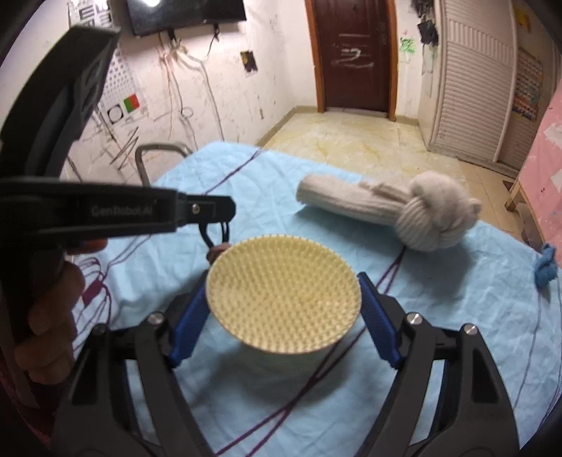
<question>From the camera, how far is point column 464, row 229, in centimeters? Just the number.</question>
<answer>10.7</answer>
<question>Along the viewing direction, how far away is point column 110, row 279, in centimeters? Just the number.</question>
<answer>16.1</answer>
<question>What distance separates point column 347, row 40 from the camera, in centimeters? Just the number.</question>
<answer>157.7</answer>
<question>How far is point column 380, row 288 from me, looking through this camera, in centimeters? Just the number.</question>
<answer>13.3</answer>
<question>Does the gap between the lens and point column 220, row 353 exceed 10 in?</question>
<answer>No</answer>
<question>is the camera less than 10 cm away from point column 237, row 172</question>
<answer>No</answer>
